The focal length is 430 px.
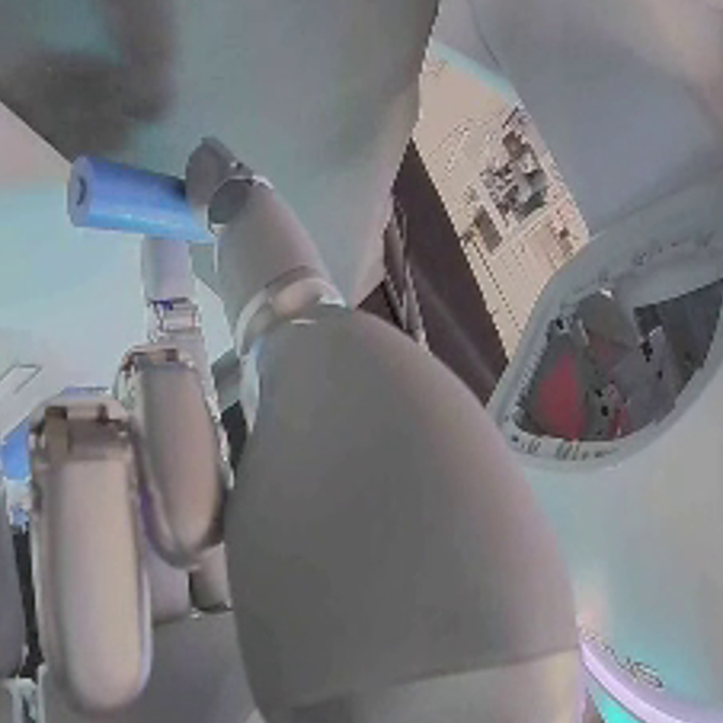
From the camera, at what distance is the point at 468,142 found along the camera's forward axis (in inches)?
106.79

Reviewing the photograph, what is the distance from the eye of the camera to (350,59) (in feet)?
0.531

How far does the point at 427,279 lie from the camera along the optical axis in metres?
1.410

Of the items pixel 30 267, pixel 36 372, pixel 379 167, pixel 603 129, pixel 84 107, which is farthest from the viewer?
pixel 379 167

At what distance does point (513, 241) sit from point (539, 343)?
3.299 metres

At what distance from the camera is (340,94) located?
7.04 inches

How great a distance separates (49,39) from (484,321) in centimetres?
154.9

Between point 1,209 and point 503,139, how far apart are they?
3.458 metres

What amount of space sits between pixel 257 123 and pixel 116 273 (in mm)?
77

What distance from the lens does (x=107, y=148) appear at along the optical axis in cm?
10.5

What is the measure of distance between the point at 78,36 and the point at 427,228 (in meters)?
1.429

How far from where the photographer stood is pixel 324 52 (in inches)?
5.77

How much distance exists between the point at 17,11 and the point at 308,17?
93 mm

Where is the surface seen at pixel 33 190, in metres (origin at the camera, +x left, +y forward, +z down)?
(0.090, 0.093, -0.040)

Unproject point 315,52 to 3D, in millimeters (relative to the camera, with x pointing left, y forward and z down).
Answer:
(13, 143, -91)

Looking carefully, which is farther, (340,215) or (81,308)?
(340,215)

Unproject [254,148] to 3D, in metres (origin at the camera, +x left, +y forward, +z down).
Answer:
(0.042, 0.165, -0.071)

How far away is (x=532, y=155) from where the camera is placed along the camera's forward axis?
3143mm

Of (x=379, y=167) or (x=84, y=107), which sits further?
(x=379, y=167)

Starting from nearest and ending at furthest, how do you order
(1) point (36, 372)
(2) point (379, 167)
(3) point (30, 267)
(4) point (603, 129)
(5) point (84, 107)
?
(5) point (84, 107) → (3) point (30, 267) → (1) point (36, 372) → (4) point (603, 129) → (2) point (379, 167)

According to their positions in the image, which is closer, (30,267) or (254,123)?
(30,267)

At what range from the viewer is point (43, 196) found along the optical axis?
0.097 m

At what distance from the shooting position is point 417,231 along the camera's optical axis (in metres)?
1.414
